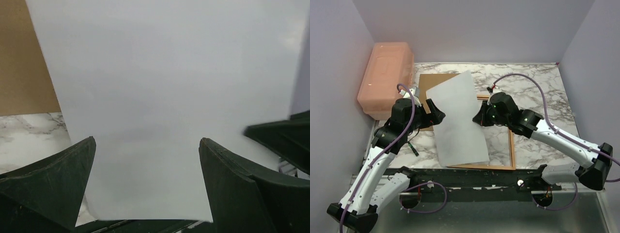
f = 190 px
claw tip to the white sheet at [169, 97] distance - 3.8 in
